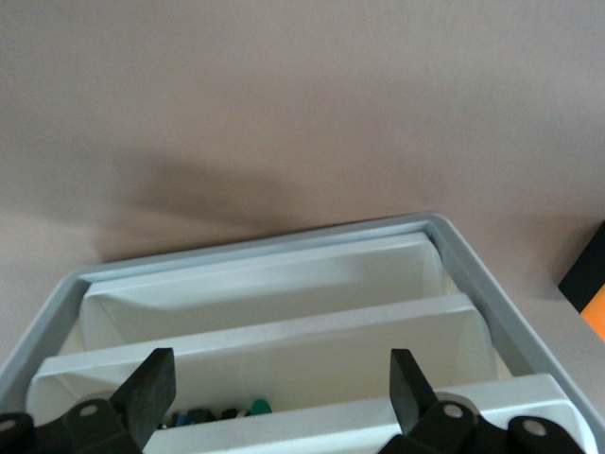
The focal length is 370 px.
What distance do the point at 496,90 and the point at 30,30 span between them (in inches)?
10.45

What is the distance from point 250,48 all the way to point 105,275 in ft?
0.613

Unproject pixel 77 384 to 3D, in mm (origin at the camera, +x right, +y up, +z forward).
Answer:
(-131, -88, 209)

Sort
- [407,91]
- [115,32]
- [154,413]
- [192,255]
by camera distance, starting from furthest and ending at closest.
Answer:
[192,255], [407,91], [115,32], [154,413]

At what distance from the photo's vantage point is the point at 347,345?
0.210 m

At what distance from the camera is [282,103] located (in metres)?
0.222

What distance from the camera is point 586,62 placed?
21.7 cm

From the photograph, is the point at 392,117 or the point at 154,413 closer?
the point at 154,413

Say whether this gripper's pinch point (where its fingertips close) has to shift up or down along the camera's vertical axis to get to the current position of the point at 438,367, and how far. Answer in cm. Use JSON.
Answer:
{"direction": "down", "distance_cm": 2.3}

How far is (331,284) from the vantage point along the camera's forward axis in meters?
0.275

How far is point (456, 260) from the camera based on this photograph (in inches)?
9.19

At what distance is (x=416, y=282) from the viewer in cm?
27.6

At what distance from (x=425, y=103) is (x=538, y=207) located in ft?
0.423

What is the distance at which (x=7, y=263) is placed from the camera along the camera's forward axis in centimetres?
27.8

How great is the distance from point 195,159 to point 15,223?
142mm

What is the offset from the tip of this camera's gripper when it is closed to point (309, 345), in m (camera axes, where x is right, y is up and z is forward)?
(0.013, -0.003, 0.043)

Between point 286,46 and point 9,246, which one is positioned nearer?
point 286,46

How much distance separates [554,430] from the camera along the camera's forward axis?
9.4cm

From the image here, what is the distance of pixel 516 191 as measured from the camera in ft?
0.874

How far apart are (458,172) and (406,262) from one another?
73 mm

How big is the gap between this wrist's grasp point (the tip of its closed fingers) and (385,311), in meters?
0.070

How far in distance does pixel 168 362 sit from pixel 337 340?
96mm

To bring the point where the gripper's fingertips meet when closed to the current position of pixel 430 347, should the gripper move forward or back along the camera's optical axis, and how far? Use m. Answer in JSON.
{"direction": "forward", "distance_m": 0.052}

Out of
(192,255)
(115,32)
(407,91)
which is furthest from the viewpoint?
(192,255)

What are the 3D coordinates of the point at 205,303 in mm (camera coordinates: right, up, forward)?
(-75, -54, 276)

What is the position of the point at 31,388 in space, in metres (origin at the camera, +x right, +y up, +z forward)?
(-0.150, -0.086, 0.199)

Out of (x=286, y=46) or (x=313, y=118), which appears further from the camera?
(x=313, y=118)
